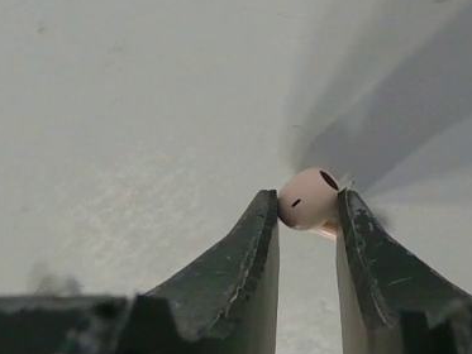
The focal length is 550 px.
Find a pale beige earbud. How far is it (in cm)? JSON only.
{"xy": [309, 191], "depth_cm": 13.8}
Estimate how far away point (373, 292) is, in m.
0.079
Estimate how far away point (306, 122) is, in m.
0.150
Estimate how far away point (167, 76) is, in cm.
15.5
